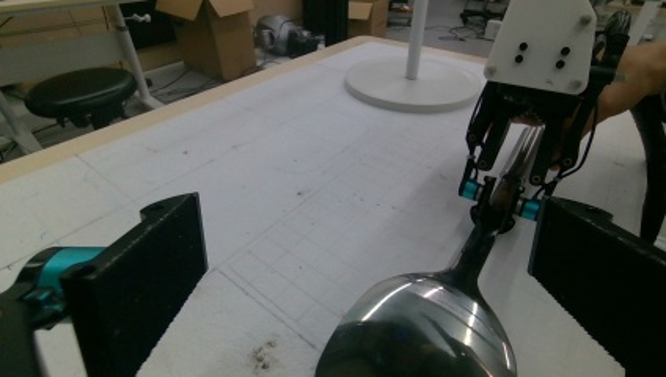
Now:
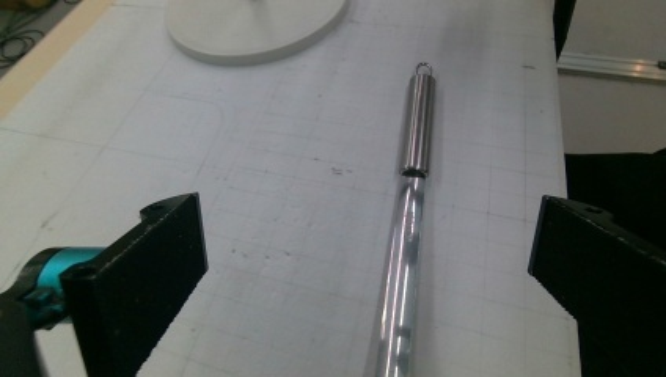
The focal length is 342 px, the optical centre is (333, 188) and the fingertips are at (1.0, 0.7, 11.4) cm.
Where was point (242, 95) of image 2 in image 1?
[384, 123]
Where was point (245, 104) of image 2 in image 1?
[385, 128]
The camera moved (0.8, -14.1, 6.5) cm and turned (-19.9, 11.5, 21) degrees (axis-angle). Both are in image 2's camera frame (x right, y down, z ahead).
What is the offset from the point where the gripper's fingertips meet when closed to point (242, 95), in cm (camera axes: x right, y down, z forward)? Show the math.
Match in image 1: (384, 123)
Lens distortion: small
Corrected for the turn = (384, 123) rotated by (19.9, -11.5, -21) degrees = (264, -15)
Shift in y = -15 - 95 = -110 px
Pixels from centre = -15 - 188 = -203 px
Depth = (focal length * move down - pixels from centre * move ahead) / shift = (342 * (-14.1) - (-203) * 6.5) / (-110) = (-4822.2 - (-1319.5)) / (-110) = -3502.7 / (-110) = 31.8 cm
Right of the camera = (x - centre x) * depth / focal length = (242 - 333) * 31.8 / 342 = -8.5 cm
Down from the camera = (y - centre y) * depth / focal length = (95 - 188) * 31.8 / 342 = -8.6 cm
Offset = (right, down, depth) - fingertips = (-8.5, -8.6, 31.8) - (1.0, 0.7, 11.4) = (-9.5, -9.3, 20.4) cm
Would the fingertips close on that exact spot? no
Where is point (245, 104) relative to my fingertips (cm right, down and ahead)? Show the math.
Match in image 1: (385, 128)
Lens distortion: small
Corrected for the turn = (385, 128) rotated by (19.9, -11.5, -21) degrees = (267, -10)
Shift in y = -10 - 104 = -114 px
Pixels from centre = -10 - 188 = -198 px
Depth = (focal length * move down - pixels from centre * move ahead) / shift = (342 * (-14.1) - (-198) * 6.5) / (-114) = (-4822.2 - (-1287)) / (-114) = -3535.2 / (-114) = 31.0 cm
Right of the camera = (x - centre x) * depth / focal length = (245 - 333) * 31.0 / 342 = -8.0 cm
Down from the camera = (y - centre y) * depth / focal length = (104 - 188) * 31.0 / 342 = -7.6 cm
Offset = (right, down, depth) - fingertips = (-8.0, -7.6, 31.0) - (1.0, 0.7, 11.4) = (-9.0, -8.3, 19.6) cm
Would the fingertips close on that exact spot? no
